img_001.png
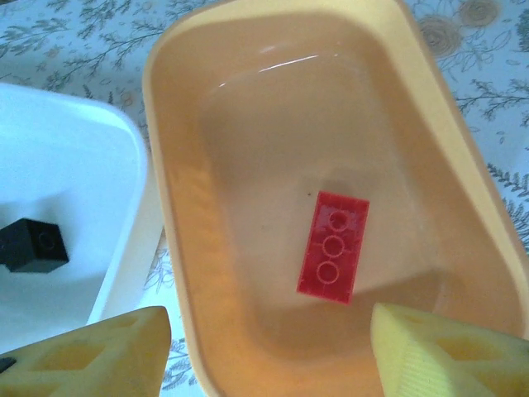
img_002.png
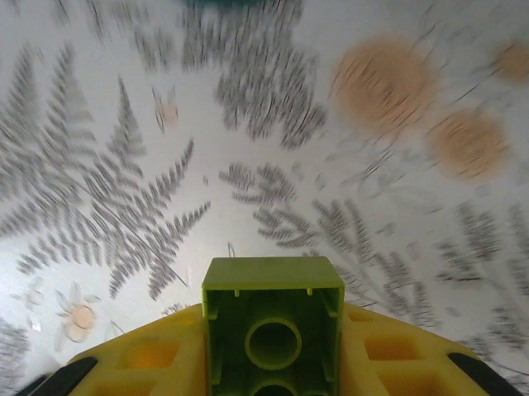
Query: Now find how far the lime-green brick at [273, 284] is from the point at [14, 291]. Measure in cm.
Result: 14.3cm
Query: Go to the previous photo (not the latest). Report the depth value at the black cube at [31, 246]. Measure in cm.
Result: 21.1cm
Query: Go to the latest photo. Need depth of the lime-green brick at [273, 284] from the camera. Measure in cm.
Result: 7.2cm
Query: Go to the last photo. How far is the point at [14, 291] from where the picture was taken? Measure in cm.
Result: 14.8cm
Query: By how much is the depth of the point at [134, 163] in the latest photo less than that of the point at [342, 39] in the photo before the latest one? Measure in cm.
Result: 9.2cm
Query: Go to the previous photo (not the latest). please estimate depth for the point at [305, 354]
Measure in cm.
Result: 20.2cm
